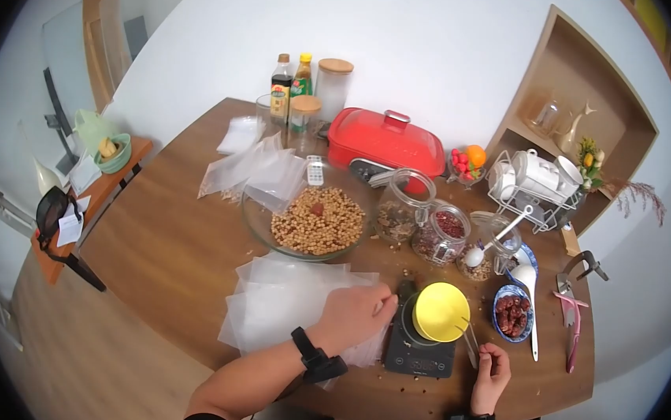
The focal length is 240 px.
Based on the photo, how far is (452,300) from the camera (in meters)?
0.447

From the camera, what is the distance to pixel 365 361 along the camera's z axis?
1.152ft

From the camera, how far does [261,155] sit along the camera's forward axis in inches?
21.22

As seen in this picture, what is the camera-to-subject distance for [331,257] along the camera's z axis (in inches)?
18.41

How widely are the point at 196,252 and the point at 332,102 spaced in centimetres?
56.5

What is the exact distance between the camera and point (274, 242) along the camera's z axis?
47.0 centimetres

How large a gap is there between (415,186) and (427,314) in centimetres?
30.9

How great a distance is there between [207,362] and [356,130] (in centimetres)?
63.3

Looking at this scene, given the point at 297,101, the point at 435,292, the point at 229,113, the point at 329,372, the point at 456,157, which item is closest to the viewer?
the point at 329,372

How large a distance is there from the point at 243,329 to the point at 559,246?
105.3 cm

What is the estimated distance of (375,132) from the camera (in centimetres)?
61.7

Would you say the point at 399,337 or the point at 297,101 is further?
the point at 297,101

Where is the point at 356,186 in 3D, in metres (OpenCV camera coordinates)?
(0.051, -0.056, 0.586)

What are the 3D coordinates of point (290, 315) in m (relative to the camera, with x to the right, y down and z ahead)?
(-0.078, 0.181, 0.384)

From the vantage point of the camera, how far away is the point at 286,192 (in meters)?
0.524

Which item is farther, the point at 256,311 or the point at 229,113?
the point at 229,113

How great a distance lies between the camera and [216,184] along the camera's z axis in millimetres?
562

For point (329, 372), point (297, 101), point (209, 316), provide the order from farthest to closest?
point (297, 101) > point (209, 316) > point (329, 372)

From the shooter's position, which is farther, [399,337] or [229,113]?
[229,113]

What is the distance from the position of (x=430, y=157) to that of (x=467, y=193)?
0.223 m

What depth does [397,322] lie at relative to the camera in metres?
0.414

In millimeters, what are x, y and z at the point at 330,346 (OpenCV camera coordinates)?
(-7, 192, 303)

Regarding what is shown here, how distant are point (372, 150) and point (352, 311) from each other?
16.06 inches
